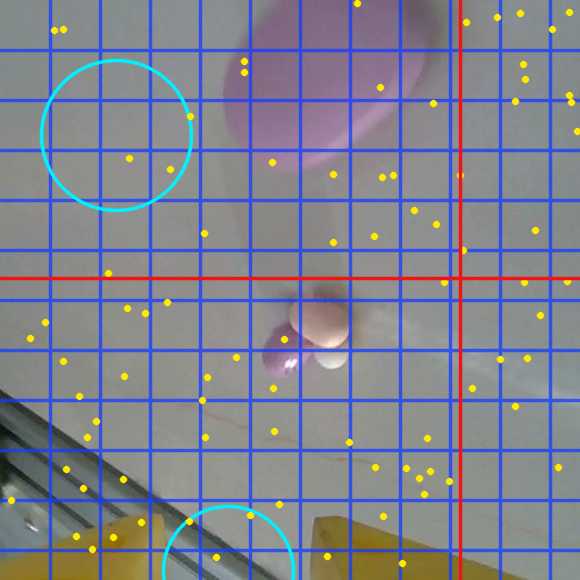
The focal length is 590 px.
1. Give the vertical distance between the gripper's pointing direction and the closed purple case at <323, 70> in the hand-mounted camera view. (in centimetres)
6.5 up
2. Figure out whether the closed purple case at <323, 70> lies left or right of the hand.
right
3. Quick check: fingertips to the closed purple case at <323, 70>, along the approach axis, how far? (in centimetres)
9.6
